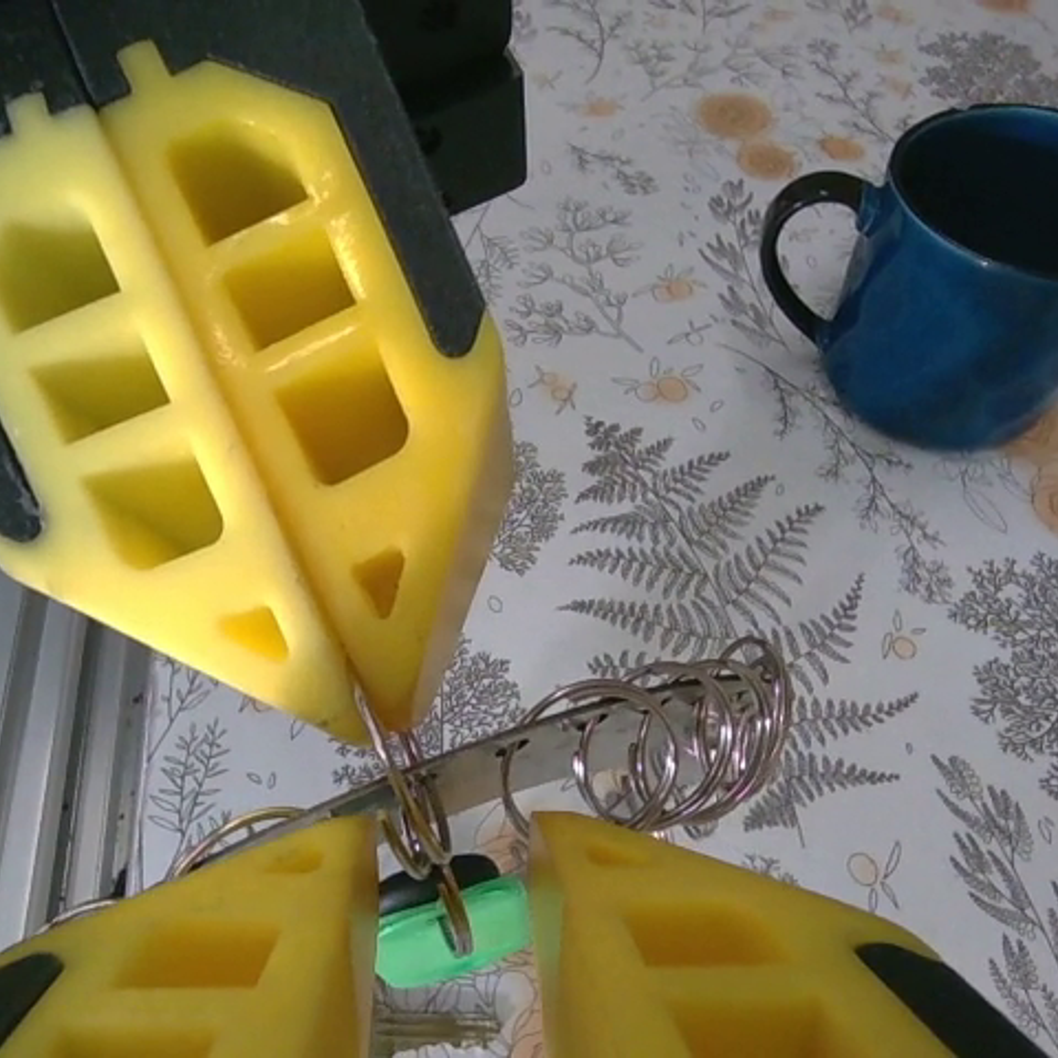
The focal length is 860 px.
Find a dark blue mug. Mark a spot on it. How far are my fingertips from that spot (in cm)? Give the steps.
Where the fingertips would meet: pixel (453, 856), depth ≈ 9.3 cm
Dark blue mug: pixel (992, 281), depth ≈ 24.7 cm
Forward = object depth − fingertip depth = 24.7 − 9.3 = 15.4 cm
Right of the fingertips ≈ 15.8 cm
Down from the fingertips ≈ -10.7 cm
Distance = √(forward² + right² + down²) = √(15.4² + 15.8² + (-10.7)²) = 24.5 cm
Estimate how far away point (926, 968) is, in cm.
6.0
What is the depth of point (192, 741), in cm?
26.4
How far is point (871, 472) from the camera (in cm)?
31.0
